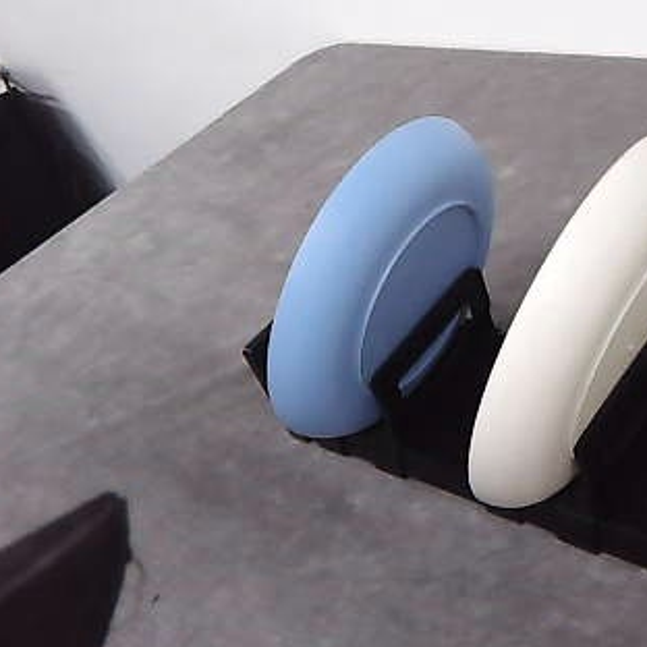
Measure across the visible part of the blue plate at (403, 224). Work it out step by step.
Actual size: about 18.5 cm
Edges: (278, 416), (469, 137)
Size in the image = sqrt((469 - 278)^2 + (416 - 137)^2) = 338 px
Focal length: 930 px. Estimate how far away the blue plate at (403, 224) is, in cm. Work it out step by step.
Depth = focal length * actual size / size in the image = 930 * 18.5 / 338 = 50.9 cm
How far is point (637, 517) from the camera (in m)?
0.480
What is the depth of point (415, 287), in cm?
51.7
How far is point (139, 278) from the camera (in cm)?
83.1
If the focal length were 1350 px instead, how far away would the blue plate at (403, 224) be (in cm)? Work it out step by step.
Depth = focal length * actual size / size in the image = 1350 * 18.5 / 338 = 73.9 cm
